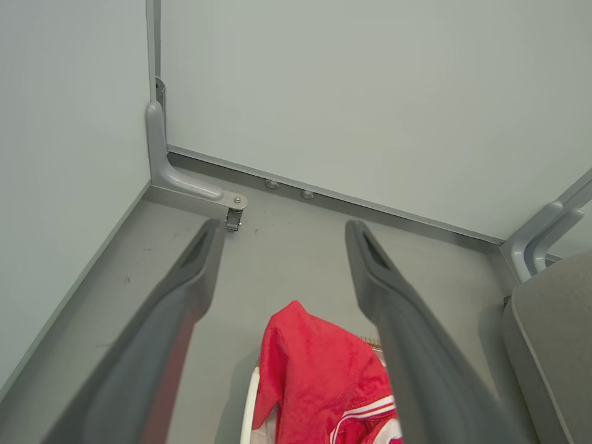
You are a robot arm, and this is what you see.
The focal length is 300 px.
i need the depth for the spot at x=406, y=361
It's about 6.8 centimeters away.

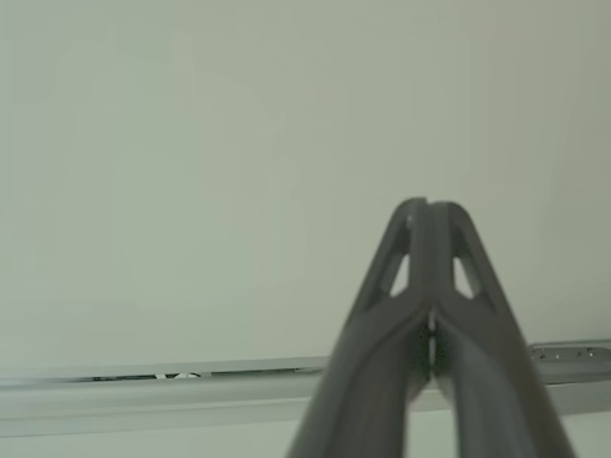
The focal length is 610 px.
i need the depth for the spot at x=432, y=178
It's about 74.2 centimeters away.

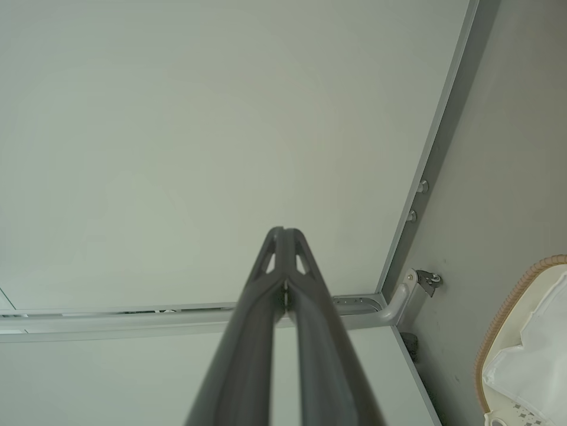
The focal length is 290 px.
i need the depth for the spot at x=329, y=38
It's about 53.8 centimeters away.

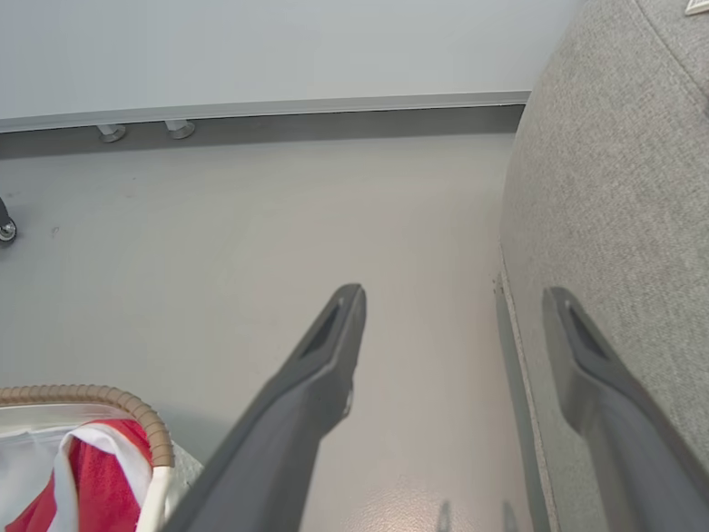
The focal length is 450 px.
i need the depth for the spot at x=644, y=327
It's about 14.4 centimeters away.

